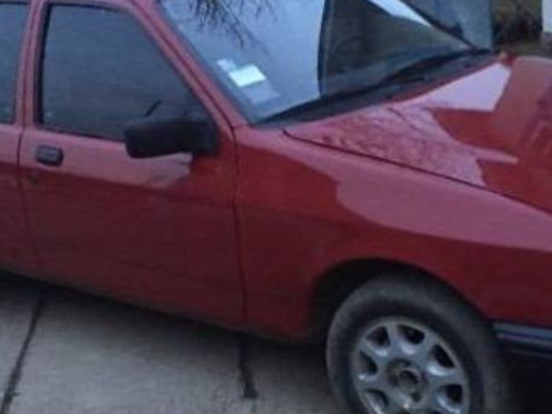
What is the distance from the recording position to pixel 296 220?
3.85m

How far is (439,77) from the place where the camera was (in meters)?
4.43

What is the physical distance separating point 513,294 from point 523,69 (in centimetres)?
148

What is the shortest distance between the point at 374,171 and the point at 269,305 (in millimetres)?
691

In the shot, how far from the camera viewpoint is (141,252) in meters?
4.44

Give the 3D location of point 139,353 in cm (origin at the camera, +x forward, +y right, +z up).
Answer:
(508, -58, -63)

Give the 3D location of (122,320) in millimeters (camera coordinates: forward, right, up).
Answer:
(5469, -708, -526)

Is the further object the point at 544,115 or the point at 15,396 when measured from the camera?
the point at 15,396

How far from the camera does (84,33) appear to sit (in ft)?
15.4

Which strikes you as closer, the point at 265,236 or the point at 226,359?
the point at 265,236

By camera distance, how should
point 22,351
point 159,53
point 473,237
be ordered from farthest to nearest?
point 22,351 > point 159,53 > point 473,237

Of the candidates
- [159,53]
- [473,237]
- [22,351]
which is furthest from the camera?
[22,351]

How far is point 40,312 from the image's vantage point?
5.74m

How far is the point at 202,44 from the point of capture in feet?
14.1

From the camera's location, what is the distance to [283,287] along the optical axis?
13.1 feet

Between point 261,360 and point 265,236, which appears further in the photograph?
point 261,360

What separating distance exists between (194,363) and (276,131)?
134 cm

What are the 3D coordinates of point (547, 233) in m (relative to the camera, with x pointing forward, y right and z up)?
(3.32, 0.78, -0.08)

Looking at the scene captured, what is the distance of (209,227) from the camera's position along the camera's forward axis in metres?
4.12

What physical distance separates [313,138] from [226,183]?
0.35 m

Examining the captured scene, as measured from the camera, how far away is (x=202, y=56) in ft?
13.9

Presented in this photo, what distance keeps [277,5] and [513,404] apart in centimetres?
190

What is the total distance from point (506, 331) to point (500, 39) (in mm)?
9808
